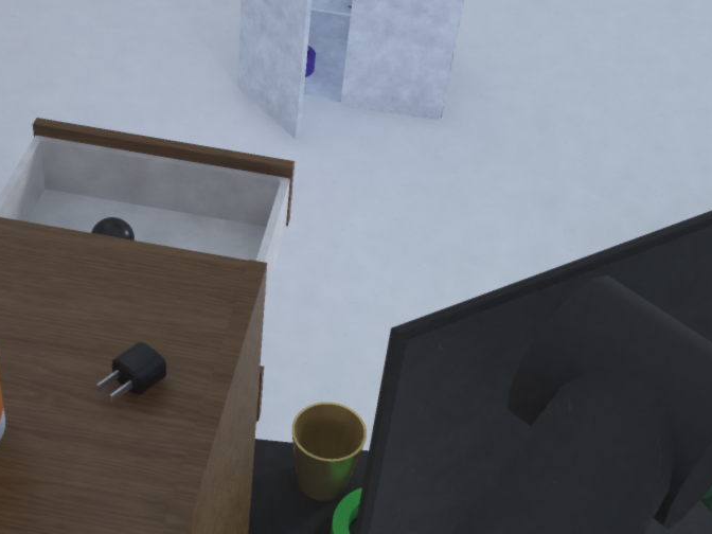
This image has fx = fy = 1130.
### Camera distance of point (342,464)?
Its depth is about 1.23 m.

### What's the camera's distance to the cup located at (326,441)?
Looks like 1.31 m.

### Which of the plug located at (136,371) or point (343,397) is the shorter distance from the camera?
the plug located at (136,371)

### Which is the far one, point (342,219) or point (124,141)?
Point (342,219) is further away.

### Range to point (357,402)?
It's 2.32 m away.

